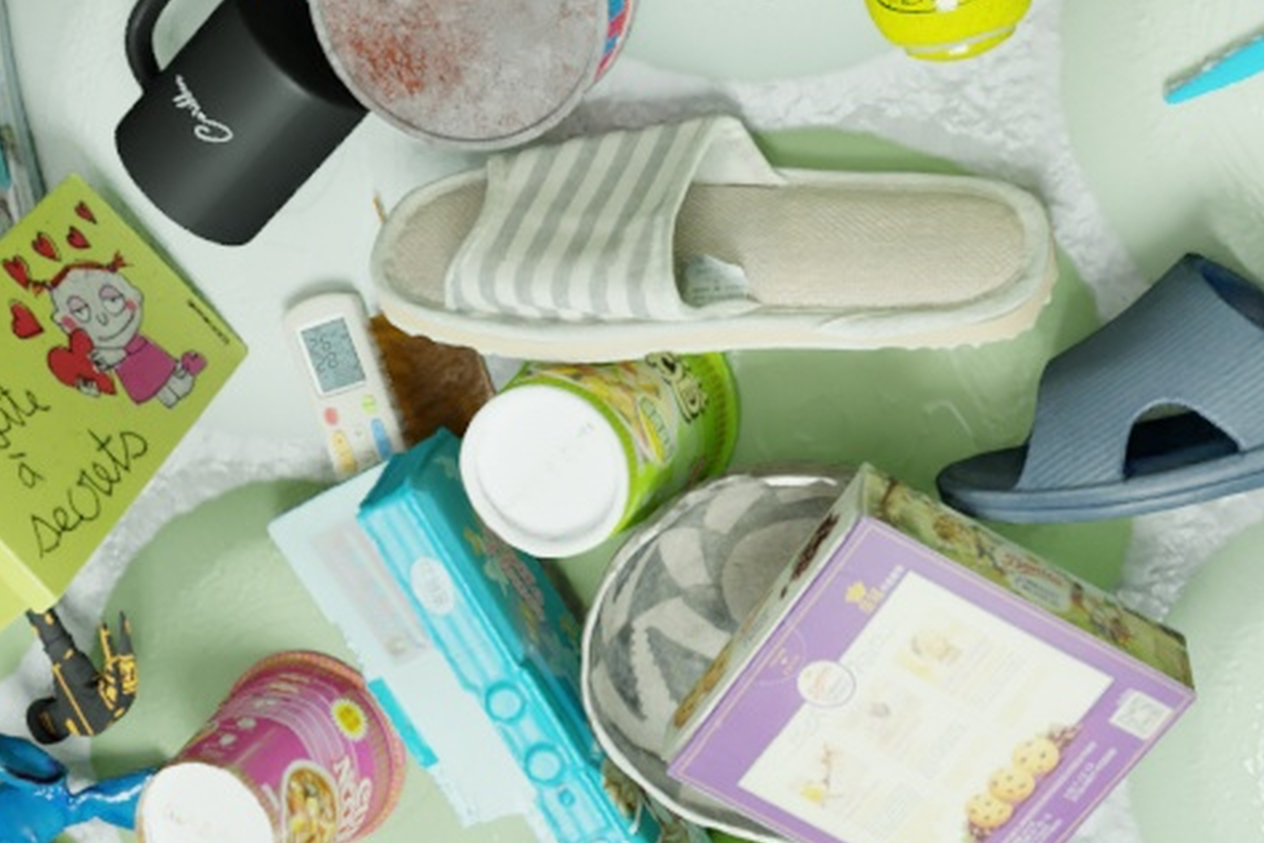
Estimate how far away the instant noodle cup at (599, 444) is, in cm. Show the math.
Edge pixels: (460, 447), (734, 447)
Real size ≈ 11.3 cm
Size in pixels = 734 − 460 = 274 px
Focal length ≈ 2450 px
Depth = focal length × real size ÷ size in pixels = 2450 × 11.3 ÷ 274 = 101.0 cm
